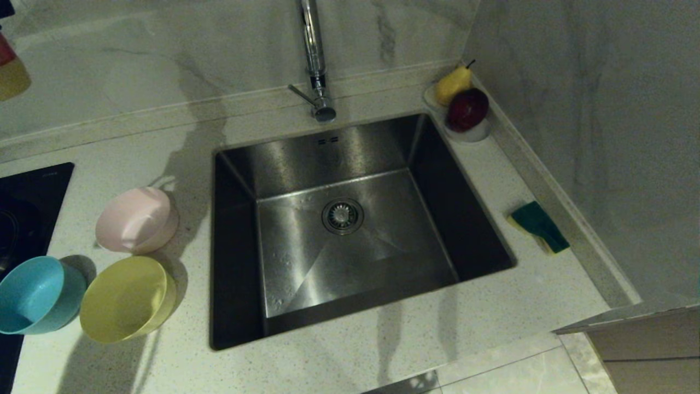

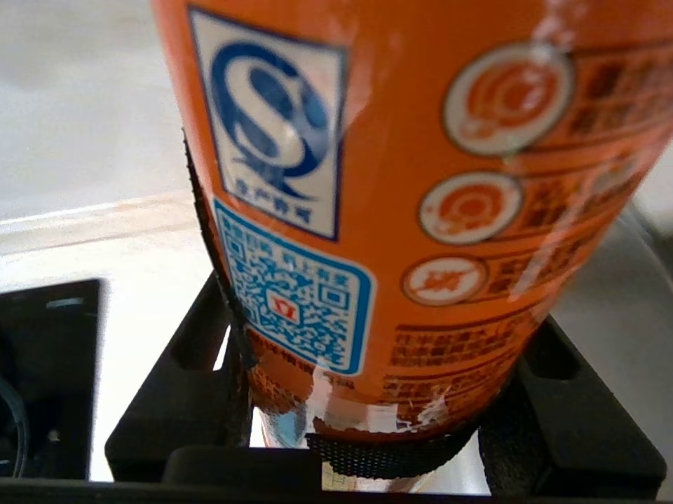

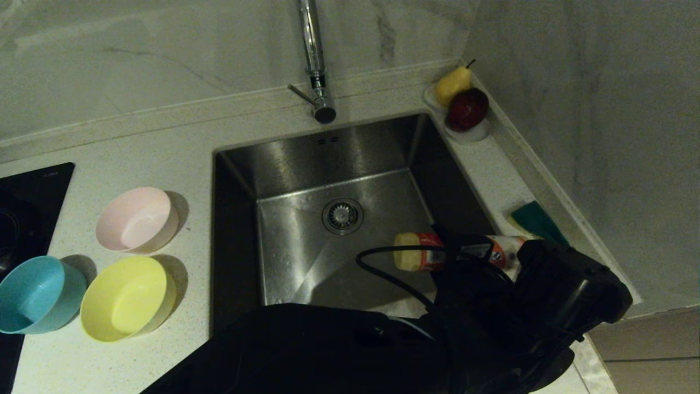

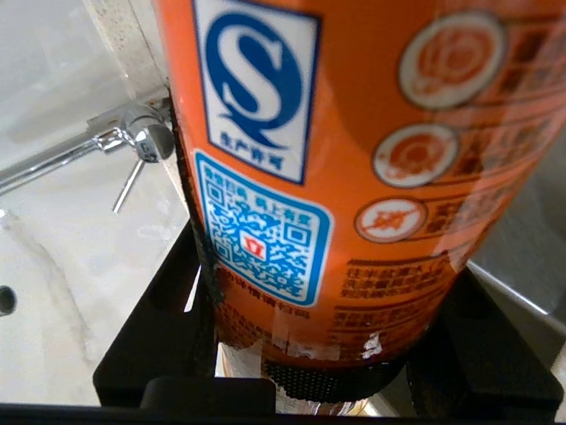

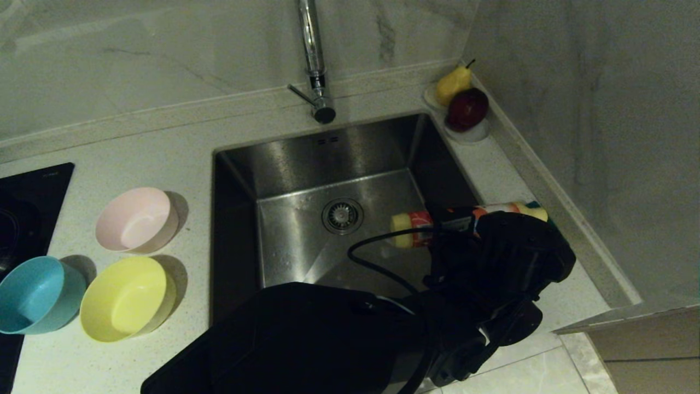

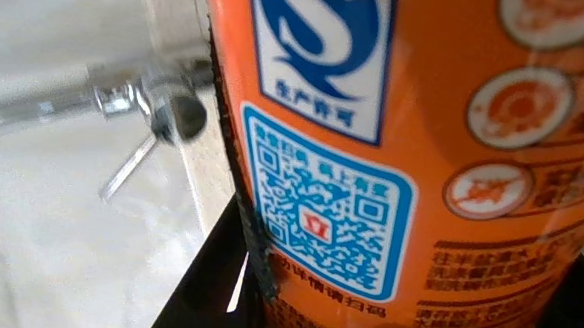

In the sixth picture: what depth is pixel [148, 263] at Around 24.4 inches.
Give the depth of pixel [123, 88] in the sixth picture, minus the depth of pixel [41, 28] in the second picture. 3.1 inches.
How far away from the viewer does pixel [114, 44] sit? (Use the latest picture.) Around 18.3 inches.
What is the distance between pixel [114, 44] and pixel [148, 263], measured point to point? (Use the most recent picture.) Around 11.1 inches.
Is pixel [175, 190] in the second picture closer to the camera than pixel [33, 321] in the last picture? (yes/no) Yes.
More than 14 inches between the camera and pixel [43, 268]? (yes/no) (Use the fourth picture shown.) Yes.
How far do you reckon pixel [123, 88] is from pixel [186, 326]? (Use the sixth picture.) Around 13.7 inches.
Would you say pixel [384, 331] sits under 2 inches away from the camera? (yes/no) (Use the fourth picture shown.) No.
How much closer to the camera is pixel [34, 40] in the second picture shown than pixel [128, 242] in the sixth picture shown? 10.3 inches.
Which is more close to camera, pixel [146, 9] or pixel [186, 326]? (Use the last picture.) Pixel [186, 326].
